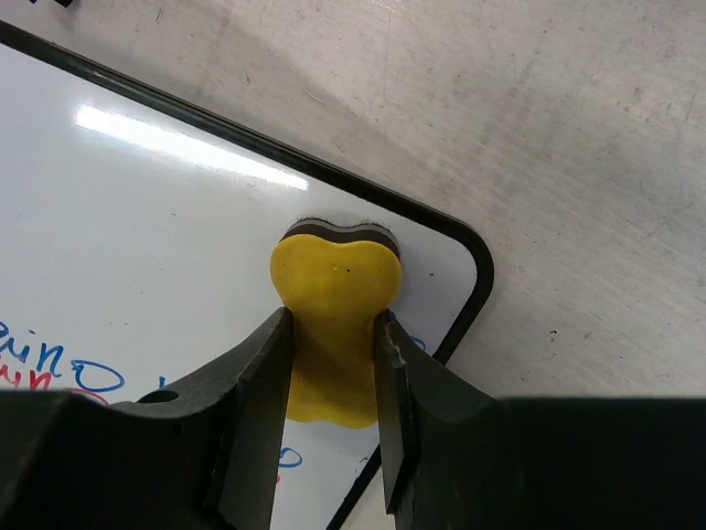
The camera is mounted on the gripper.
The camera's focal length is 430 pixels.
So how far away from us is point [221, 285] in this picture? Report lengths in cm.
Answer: ~15.9 cm
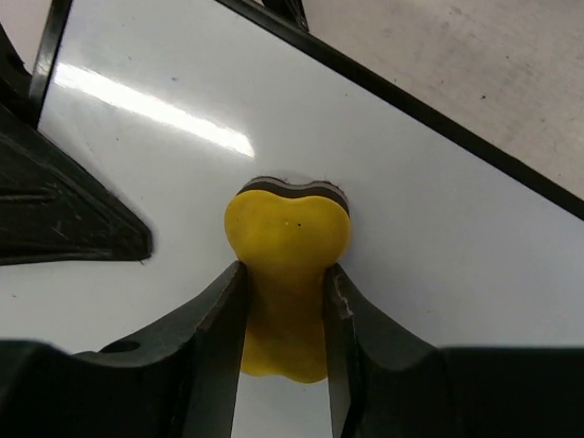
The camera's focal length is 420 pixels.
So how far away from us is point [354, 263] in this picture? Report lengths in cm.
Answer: ~15.2 cm
